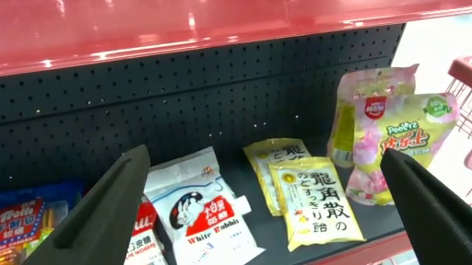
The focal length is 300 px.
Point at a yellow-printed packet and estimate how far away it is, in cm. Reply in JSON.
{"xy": [319, 202], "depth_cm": 54.4}
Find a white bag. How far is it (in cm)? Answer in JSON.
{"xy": [205, 225], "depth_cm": 49.2}
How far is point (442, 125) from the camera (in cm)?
49.2
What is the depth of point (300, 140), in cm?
68.4
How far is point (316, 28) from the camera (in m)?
0.180
